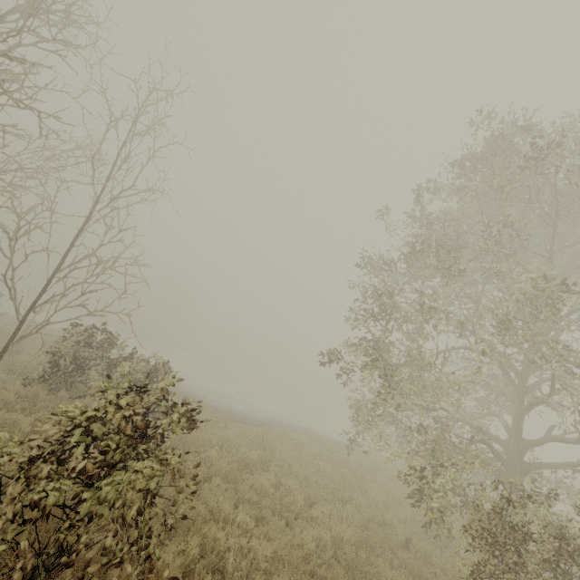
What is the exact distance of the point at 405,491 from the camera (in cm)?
1230

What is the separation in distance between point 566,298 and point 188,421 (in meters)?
8.38

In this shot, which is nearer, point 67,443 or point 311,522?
point 67,443

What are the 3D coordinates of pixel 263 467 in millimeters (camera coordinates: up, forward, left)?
(-6090, 9969, 919)

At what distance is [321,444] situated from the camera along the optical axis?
15.2m

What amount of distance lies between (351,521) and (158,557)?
6.83m

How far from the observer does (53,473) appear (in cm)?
362

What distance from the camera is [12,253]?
23.2 feet

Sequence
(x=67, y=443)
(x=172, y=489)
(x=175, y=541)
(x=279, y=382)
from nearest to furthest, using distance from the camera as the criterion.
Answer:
(x=67, y=443), (x=175, y=541), (x=172, y=489), (x=279, y=382)

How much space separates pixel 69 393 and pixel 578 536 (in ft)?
44.9

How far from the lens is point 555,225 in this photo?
333 inches

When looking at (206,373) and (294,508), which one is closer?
(294,508)

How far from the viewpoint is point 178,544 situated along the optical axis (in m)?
4.92

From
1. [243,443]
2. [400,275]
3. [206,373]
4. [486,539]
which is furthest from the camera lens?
[206,373]

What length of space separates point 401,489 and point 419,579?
726cm

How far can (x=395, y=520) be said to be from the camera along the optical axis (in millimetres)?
8266

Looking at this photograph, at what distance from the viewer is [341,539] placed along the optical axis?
264 inches

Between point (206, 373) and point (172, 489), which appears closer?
point (172, 489)
